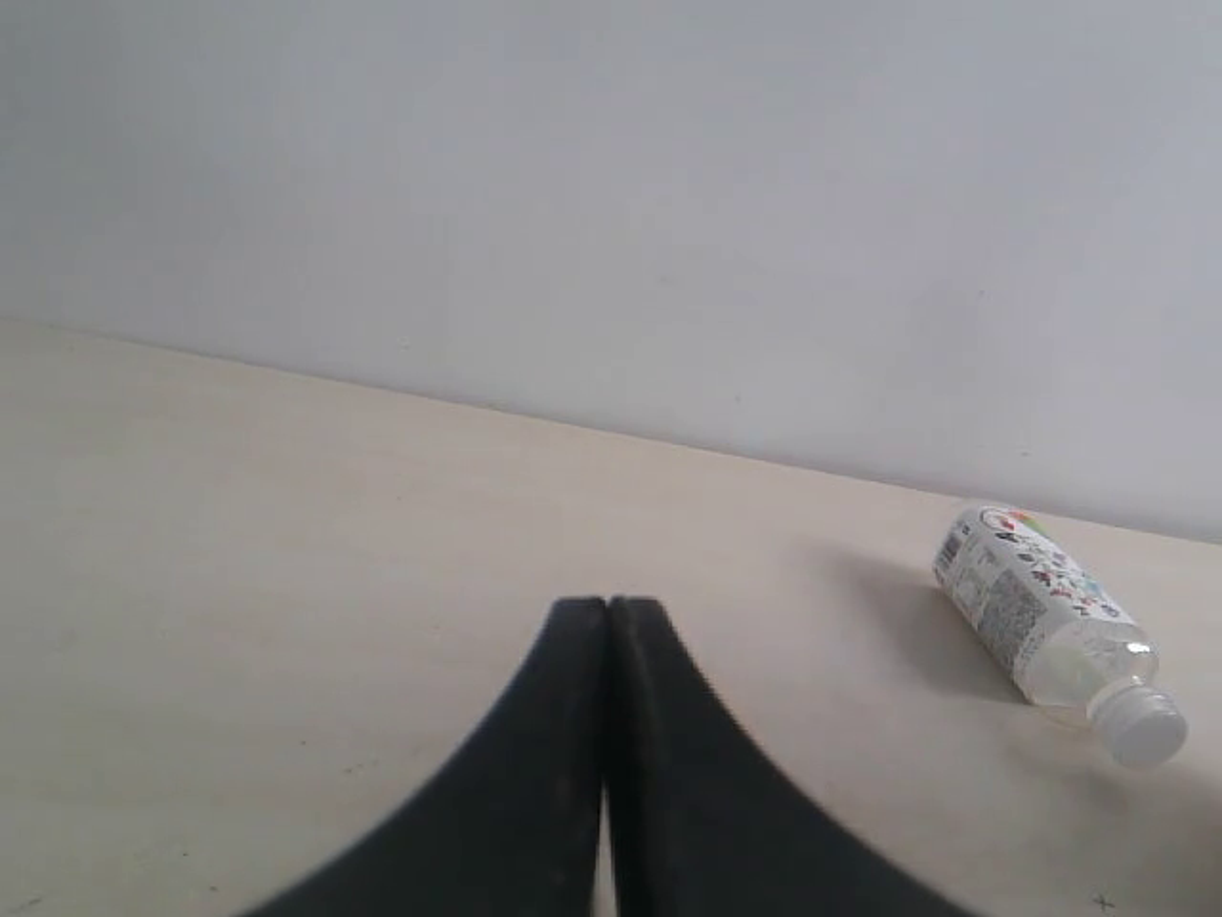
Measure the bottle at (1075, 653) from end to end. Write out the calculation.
Real size ~ 16.5 cm
Edge pixels: (952, 530), (1173, 751)
Apparent size = sqrt((1173 - 952)**2 + (751 - 530)**2) = 313 px
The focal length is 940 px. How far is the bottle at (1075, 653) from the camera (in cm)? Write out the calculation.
Distance = focal length * real size / apparent size = 940 * 16.5 / 313 = 49.6 cm
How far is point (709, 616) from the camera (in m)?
0.516
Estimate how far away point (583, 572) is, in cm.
52.5
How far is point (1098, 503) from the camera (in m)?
0.787
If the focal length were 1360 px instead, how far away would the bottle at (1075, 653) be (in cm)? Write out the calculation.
Distance = focal length * real size / apparent size = 1360 * 16.5 / 313 = 71.7 cm
